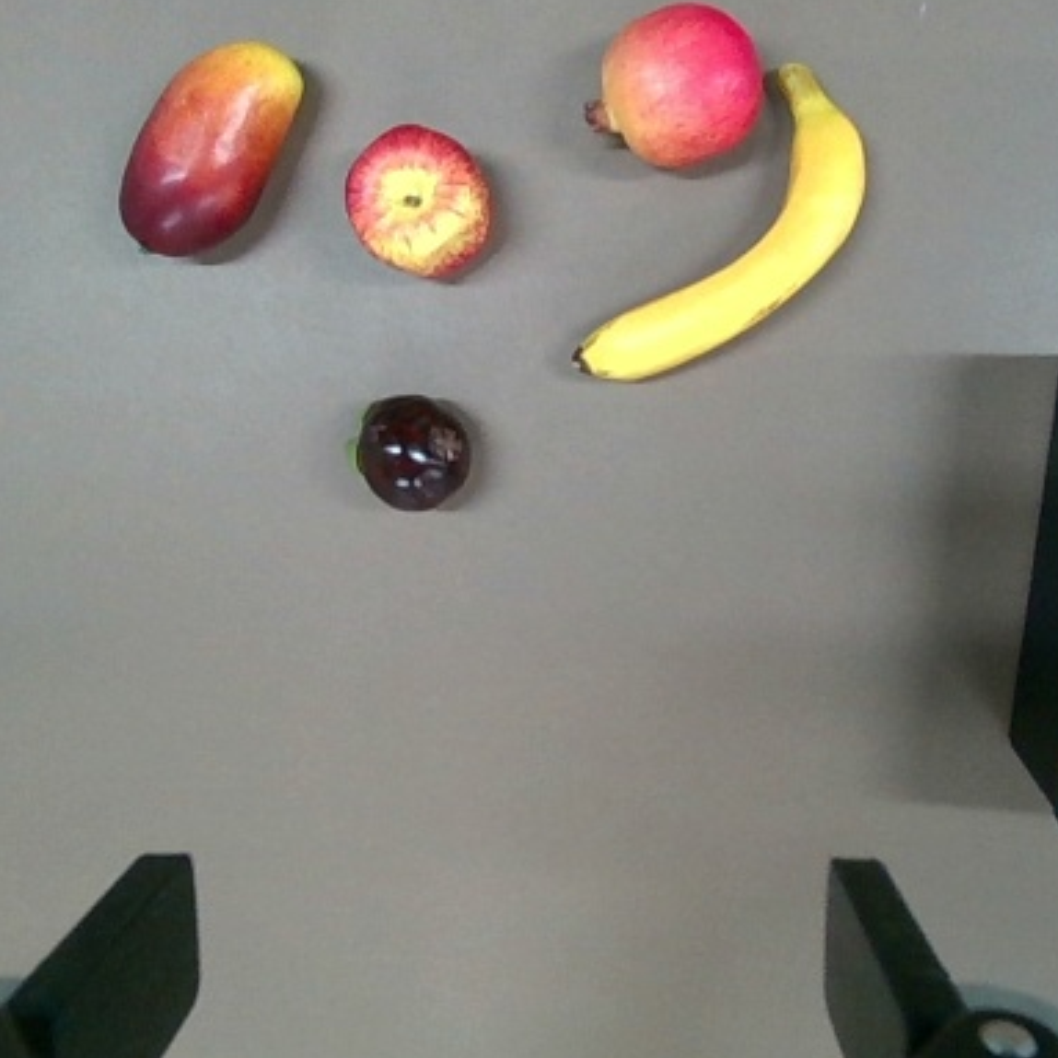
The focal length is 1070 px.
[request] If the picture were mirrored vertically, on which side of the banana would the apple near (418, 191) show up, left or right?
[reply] Left
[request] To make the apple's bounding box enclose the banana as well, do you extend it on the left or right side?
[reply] Right
